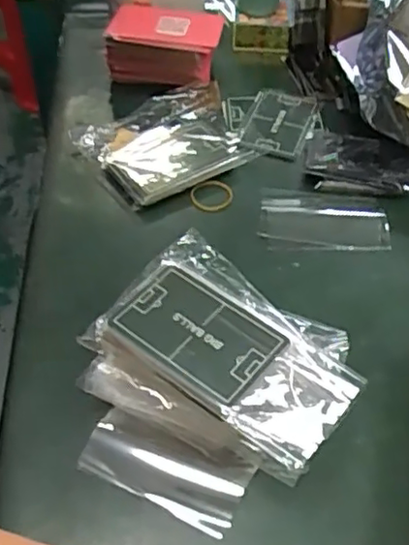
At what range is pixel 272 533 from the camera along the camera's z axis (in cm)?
31.1

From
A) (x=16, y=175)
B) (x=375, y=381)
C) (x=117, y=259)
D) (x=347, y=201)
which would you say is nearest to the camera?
(x=375, y=381)

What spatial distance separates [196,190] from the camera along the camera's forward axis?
1.574ft

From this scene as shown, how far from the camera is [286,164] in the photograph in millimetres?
506

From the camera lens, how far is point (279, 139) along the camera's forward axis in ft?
1.719

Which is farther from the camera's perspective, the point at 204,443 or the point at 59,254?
the point at 59,254

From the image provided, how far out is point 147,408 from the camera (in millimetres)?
354

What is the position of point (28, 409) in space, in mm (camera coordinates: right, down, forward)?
(-101, 79, 358)

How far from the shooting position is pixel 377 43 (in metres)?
0.512

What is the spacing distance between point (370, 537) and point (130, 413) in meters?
0.144

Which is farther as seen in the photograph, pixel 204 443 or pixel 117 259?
pixel 117 259

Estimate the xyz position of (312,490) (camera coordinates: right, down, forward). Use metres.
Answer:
(0.057, 0.115, 0.324)

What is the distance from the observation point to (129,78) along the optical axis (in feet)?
1.887

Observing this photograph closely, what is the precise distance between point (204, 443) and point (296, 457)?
0.172 feet

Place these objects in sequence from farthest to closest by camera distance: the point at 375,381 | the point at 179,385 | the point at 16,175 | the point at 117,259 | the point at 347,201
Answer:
the point at 16,175
the point at 347,201
the point at 117,259
the point at 375,381
the point at 179,385

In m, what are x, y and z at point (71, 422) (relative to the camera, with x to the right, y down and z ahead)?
(-0.075, 0.085, 0.350)

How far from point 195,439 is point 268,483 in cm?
4.6

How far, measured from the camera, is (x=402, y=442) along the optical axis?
0.346 m

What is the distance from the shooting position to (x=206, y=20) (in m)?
0.569

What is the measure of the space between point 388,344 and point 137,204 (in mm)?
205

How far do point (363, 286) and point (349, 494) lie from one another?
0.495ft

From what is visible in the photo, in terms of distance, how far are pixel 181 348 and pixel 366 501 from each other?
12.6cm
